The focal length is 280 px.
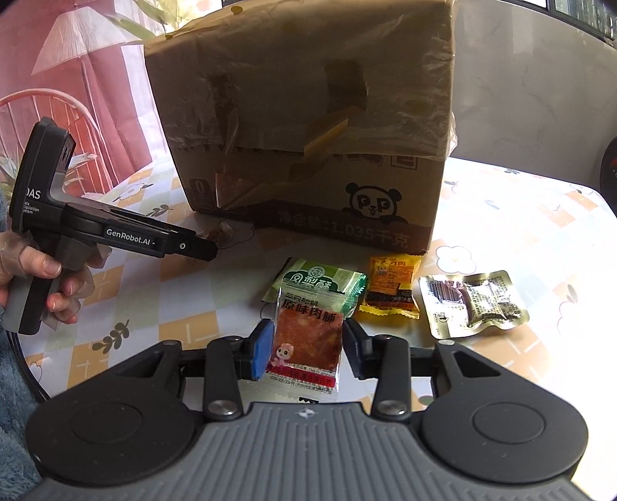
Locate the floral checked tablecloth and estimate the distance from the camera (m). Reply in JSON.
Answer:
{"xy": [521, 231], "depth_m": 0.250}

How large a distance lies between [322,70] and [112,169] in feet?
1.842

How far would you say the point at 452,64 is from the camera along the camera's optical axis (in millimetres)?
133

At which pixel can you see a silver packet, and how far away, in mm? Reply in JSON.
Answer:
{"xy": [472, 303], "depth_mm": 190}

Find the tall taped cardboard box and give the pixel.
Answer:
(309, 127)

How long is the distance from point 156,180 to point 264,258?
1.108ft

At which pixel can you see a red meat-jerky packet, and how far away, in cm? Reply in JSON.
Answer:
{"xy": [309, 343], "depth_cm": 13.2}

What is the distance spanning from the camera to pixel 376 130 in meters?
0.184

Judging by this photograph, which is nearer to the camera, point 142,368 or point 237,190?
point 142,368

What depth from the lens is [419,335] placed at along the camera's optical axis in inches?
7.33

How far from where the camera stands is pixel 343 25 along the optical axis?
5.44 inches

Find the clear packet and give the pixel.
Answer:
(222, 233)

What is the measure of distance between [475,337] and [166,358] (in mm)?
195

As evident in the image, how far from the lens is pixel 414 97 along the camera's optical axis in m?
0.157

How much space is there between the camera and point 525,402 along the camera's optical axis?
4.7 centimetres

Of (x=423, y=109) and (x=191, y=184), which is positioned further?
(x=191, y=184)

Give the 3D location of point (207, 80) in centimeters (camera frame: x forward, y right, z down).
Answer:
(20.8, -8.7, -15.3)

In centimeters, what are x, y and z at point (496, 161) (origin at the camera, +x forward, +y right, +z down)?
(124.9, 102.9, -50.3)

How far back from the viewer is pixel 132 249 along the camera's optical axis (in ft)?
0.580

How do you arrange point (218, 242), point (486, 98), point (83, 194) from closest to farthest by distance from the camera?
point (218, 242)
point (83, 194)
point (486, 98)

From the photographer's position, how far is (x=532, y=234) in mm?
244

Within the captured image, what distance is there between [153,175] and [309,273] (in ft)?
1.440

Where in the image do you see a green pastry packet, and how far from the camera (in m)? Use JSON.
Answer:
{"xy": [320, 279], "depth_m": 0.218}
